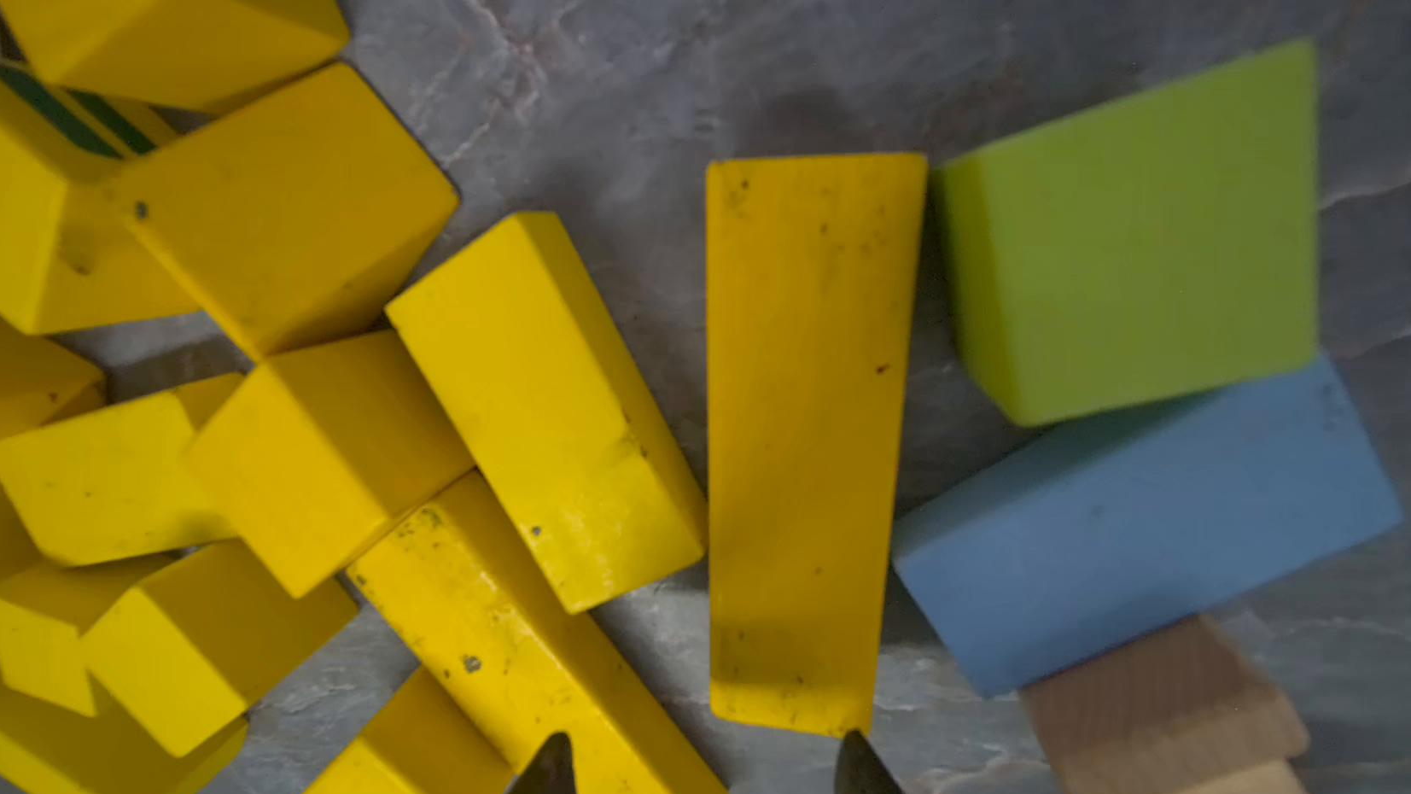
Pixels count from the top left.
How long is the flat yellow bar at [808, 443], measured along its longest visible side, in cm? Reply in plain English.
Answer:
Lengthwise, the flat yellow bar at [808, 443] comes in at around 8.9 centimeters.
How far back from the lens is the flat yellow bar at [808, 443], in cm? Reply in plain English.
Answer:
The distance from the camera to the flat yellow bar at [808, 443] is 8.9 centimeters.
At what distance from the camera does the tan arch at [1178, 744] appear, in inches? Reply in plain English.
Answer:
In this image, the depth of the tan arch at [1178, 744] is roughly 3.0 inches.
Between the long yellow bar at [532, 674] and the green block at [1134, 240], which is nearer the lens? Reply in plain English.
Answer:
Comparing the green block at [1134, 240] and the long yellow bar at [532, 674], the smaller distance from the camera belongs to the green block.
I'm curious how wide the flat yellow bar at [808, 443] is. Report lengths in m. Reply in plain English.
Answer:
In reality, the flat yellow bar at [808, 443] is 0.029 meters wide.
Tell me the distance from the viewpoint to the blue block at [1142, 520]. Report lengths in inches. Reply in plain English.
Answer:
The blue block at [1142, 520] is at a depth of 3.3 inches.
